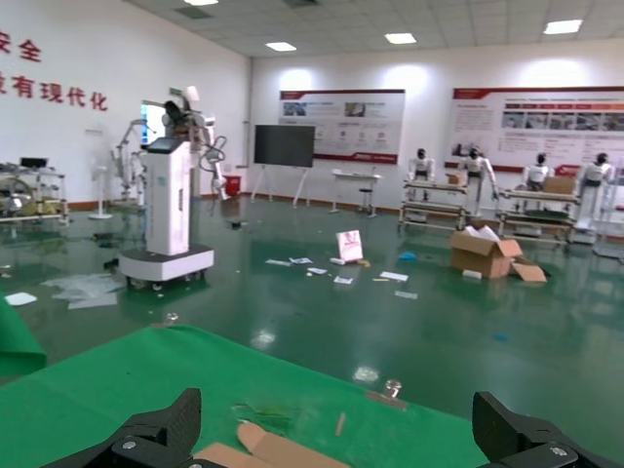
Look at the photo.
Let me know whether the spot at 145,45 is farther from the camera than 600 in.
No.

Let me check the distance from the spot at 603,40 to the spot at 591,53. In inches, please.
It comes to 8.9 in.

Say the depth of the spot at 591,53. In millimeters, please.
5982 mm from the camera.

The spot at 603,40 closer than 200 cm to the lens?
No.

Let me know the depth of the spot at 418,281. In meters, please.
3.895 m or so.

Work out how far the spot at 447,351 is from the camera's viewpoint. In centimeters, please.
The spot at 447,351 sits about 251.1 cm away.

